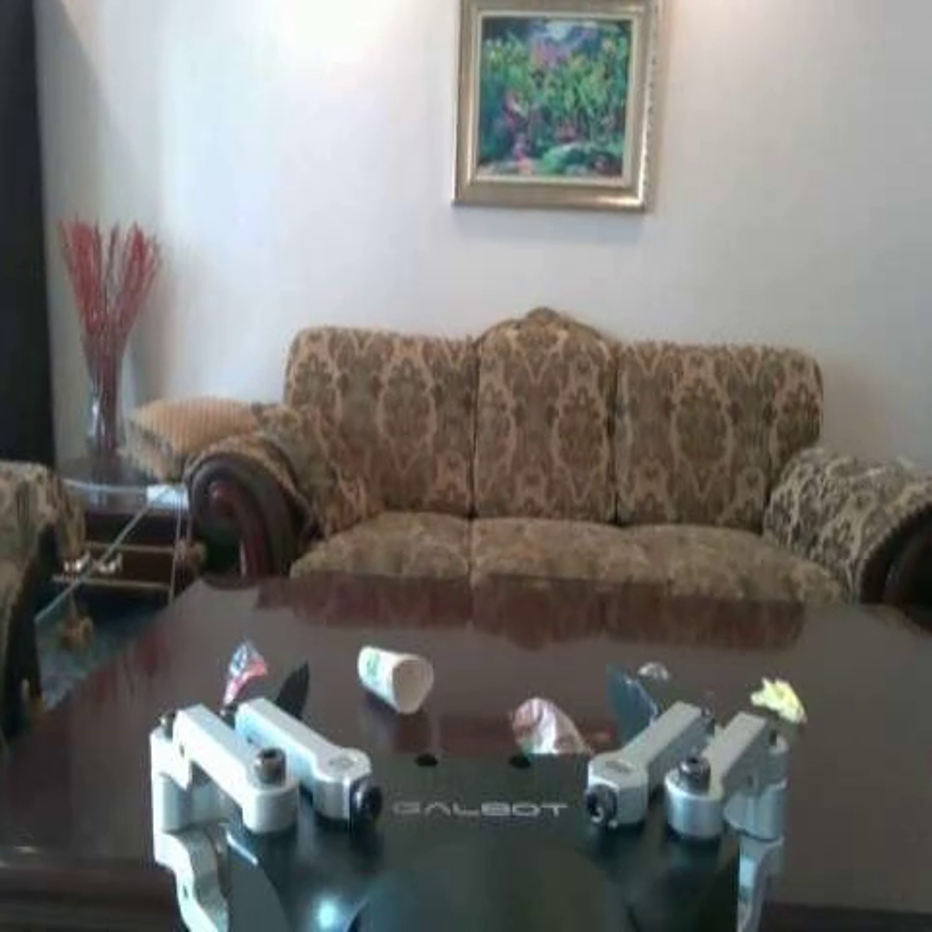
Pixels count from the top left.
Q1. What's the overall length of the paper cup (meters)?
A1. 0.12 m.

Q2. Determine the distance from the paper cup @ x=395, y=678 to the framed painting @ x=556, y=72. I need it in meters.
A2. 2.26 m.

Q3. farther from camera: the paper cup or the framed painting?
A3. The framed painting.

